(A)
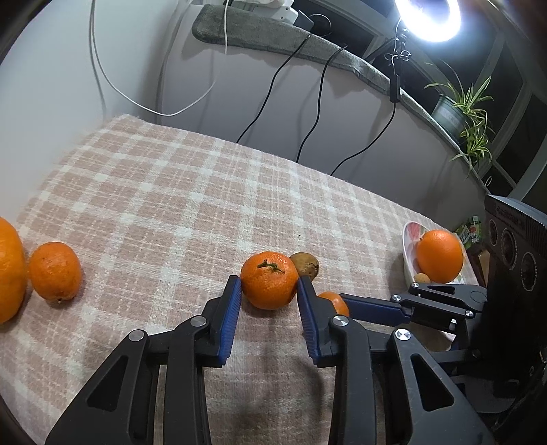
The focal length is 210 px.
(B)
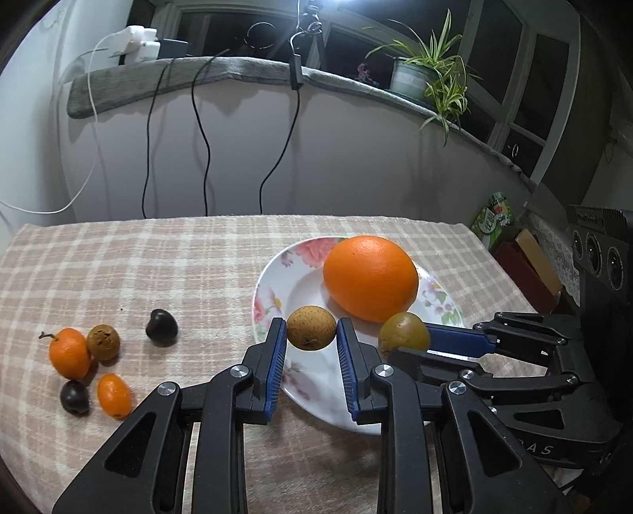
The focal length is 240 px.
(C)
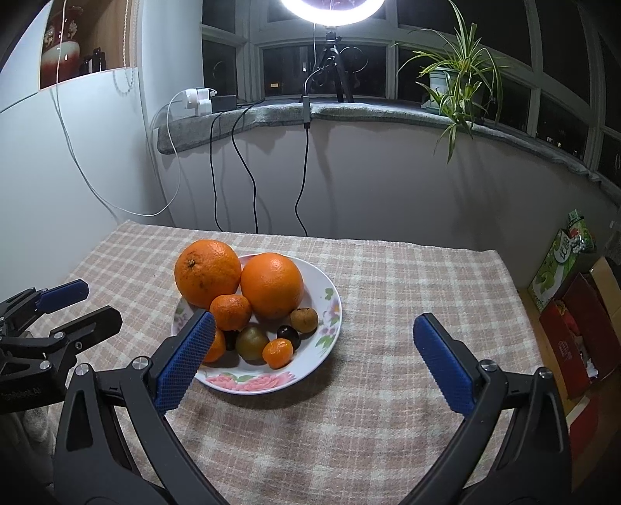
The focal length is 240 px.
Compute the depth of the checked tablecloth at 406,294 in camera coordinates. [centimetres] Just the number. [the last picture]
27.8
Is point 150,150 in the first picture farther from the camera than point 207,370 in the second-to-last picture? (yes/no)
Yes
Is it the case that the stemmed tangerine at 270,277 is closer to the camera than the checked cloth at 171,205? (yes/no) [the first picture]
Yes
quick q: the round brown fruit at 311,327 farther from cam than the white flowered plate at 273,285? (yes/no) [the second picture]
No
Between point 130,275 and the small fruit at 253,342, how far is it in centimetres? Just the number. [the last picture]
27.5
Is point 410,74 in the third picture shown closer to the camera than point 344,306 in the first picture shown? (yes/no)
No
